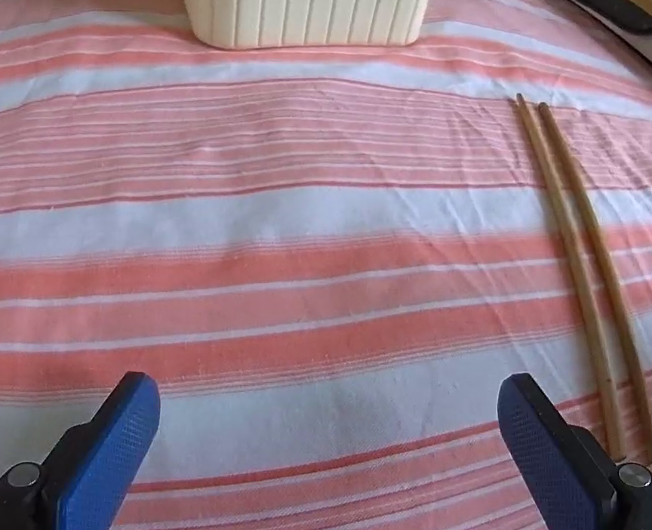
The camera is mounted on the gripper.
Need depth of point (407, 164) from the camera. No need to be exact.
0.21 m

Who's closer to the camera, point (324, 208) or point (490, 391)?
point (490, 391)

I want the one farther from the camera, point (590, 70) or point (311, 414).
point (590, 70)

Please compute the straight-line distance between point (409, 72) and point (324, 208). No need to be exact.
0.14 m

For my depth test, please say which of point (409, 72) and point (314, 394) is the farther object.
point (409, 72)

